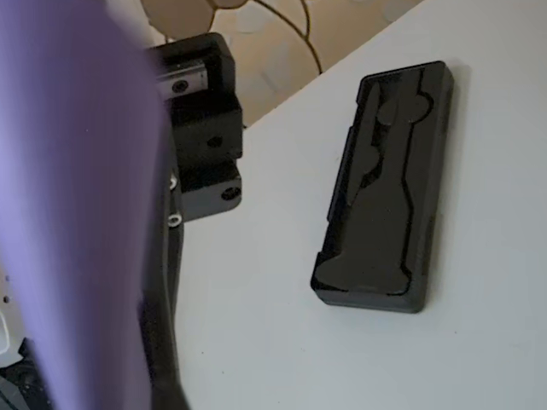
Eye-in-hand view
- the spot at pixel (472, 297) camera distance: 517 mm.
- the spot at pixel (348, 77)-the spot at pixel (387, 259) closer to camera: The spot at pixel (387, 259).
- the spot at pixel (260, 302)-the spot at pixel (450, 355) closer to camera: The spot at pixel (450, 355).
